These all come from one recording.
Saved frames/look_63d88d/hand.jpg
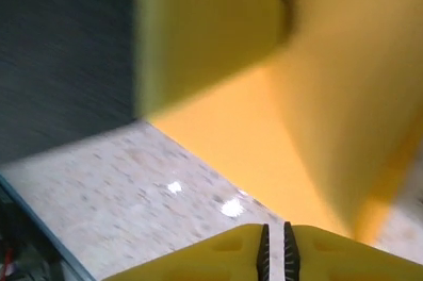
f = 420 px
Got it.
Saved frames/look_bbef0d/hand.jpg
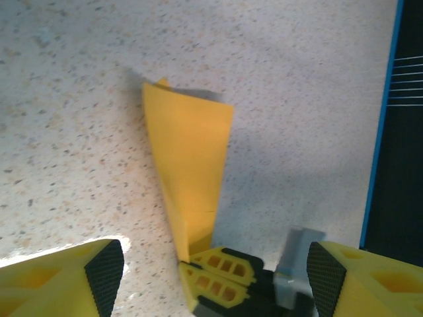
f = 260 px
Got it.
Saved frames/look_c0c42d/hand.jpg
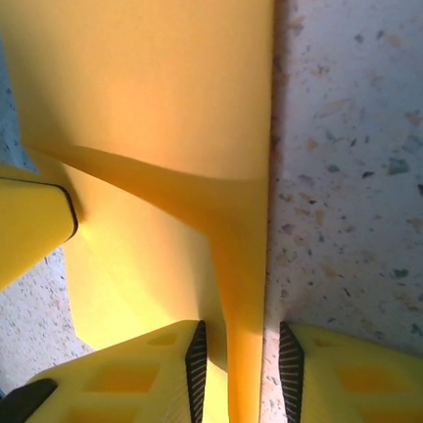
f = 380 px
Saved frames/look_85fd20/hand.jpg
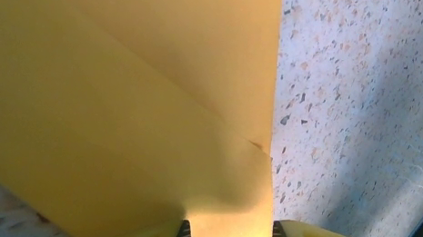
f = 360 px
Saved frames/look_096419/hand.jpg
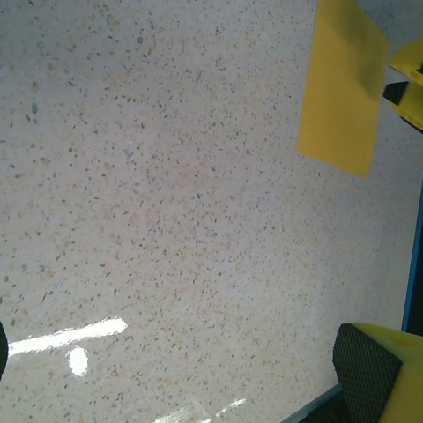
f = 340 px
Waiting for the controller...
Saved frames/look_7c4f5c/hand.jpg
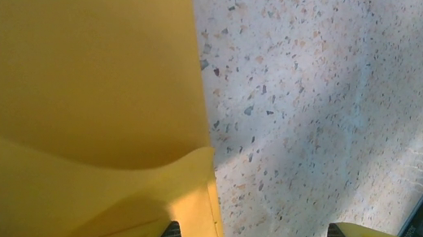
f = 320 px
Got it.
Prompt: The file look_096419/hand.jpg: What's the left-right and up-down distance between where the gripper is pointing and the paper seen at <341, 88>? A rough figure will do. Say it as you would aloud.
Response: Twenty centimetres right; two centimetres up.

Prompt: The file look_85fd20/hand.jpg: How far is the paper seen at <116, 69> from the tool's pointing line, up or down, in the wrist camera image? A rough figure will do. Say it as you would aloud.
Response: Five centimetres up.

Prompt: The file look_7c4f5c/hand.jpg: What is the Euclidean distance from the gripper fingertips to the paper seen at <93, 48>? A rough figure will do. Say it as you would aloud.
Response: Seven centimetres.

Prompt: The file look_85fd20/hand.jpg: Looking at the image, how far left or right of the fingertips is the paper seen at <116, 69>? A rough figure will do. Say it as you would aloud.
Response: Two centimetres left.

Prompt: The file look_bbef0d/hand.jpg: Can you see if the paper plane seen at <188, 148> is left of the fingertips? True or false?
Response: True.

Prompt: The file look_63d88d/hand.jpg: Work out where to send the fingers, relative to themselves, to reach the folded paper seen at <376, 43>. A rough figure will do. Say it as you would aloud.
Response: Two centimetres right; four centimetres up; two centimetres forward.

